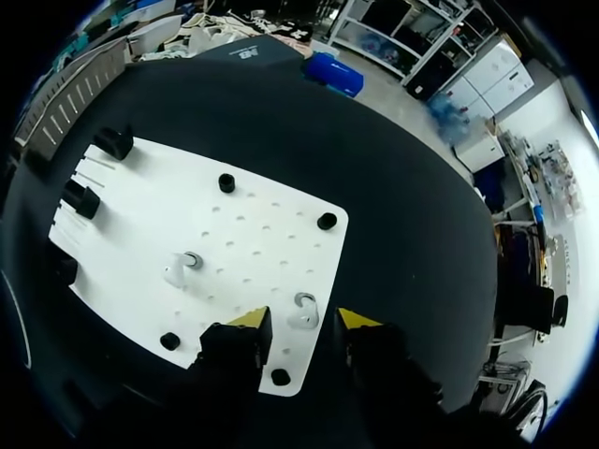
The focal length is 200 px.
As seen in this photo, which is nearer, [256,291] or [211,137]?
[256,291]

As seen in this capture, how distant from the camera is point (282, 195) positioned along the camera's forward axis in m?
0.15

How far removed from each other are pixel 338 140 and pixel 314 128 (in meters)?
0.03

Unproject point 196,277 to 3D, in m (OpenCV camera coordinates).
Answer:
(-0.073, 0.029, 0.118)

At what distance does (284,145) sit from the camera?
0.17 meters

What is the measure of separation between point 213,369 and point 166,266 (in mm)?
82

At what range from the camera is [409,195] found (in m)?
0.20

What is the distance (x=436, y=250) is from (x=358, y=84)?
3.598 ft

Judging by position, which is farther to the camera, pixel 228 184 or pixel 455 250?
pixel 455 250

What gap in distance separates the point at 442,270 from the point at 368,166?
15.4 centimetres

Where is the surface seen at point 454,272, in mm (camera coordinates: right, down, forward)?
(199, 50, 202)

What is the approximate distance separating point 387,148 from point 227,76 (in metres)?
0.23

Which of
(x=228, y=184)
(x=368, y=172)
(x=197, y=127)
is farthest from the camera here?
(x=368, y=172)

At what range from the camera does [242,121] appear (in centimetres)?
16.7

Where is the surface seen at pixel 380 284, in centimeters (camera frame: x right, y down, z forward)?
(6.9, 4.5, 16.4)

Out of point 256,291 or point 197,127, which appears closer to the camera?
point 256,291

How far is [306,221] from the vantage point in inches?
5.94

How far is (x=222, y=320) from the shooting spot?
0.382 ft

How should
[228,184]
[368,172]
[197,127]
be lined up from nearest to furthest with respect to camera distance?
[228,184], [197,127], [368,172]

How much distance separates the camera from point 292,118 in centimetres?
18.4

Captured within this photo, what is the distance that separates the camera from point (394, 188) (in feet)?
0.65

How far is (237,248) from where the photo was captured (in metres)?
0.13

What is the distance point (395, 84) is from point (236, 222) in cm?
293.7
